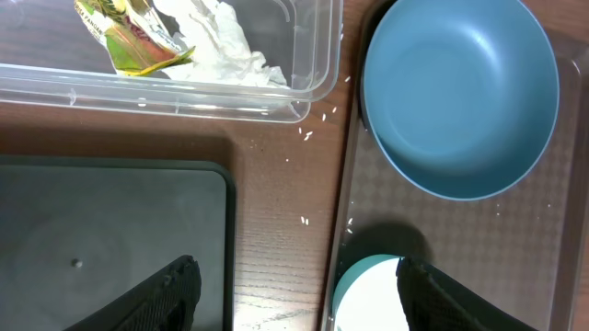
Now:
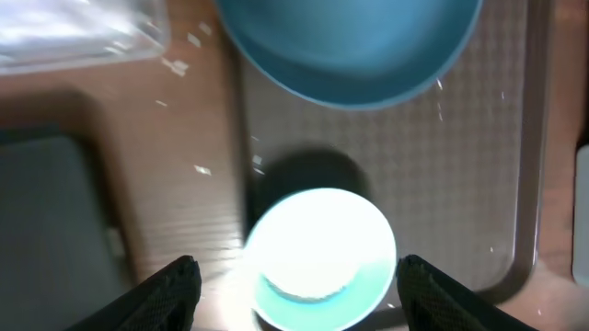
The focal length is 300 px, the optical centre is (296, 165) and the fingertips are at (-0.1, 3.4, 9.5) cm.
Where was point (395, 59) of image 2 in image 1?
[472, 163]
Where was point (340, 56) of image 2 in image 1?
[433, 153]
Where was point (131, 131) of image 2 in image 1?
[258, 177]
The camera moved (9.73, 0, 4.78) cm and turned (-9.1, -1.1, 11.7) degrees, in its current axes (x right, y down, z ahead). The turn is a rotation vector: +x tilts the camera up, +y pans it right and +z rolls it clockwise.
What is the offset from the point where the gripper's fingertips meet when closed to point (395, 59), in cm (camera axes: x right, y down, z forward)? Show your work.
Match in image 1: (472, 163)
Lens distortion: small
With the camera's turn undone = (472, 163) rotated by (9.1, 1.1, -11.7) degrees = (475, 77)
Parallax in x = 475 − 395 = 80 px
Pixels from centre = 475 − 296 = 179 px
Depth = (focal length × move right − pixels from centre × move ahead) ÷ parallax = (300 × 9.73 − 179 × 4.78) ÷ 80 = (2919 − 855.62) ÷ 80 = 2063.38 ÷ 80 = 25.8 cm
Right of the camera = (x − centre x) × depth ÷ focal length = (395 − 296) × 25.8 ÷ 300 = 8.5 cm
Down from the camera = (y − centre y) × depth ÷ focal length = (59 − 165) × 25.8 ÷ 300 = -9.1 cm
Offset = (right, down, depth) − fingertips = (8.5, -9.1, 25.8) − (-0.1, 3.4, 9.5) = (8.6, -12.5, 16.3) cm
Would the fingertips close on that exact spot? no
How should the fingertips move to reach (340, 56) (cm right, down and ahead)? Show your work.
Match in image 1: (433, 153)
Lens distortion: small
With the camera's turn undone = (433, 153) rotated by (9.1, 1.1, -11.7) degrees = (433, 75)
Parallax in x = 433 − 340 = 93 px
Pixels from centre = 433 − 296 = 137 px
Depth = (focal length × move right − pixels from centre × move ahead) ÷ parallax = (300 × 9.73 − 137 × 4.78) ÷ 93 = (2919 − 654.86) ÷ 93 = 2264.14 ÷ 93 = 24.3 cm
Right of the camera = (x − centre x) × depth ÷ focal length = (340 − 296) × 24.3 ÷ 300 = 3.6 cm
Down from the camera = (y − centre y) × depth ÷ focal length = (56 − 165) × 24.3 ÷ 300 = -8.8 cm
Offset = (right, down, depth) − fingertips = (3.6, -8.8, 24.3) − (-0.1, 3.4, 9.5) = (3.7, -12.2, 14.8) cm
Would the fingertips close on that exact spot? no
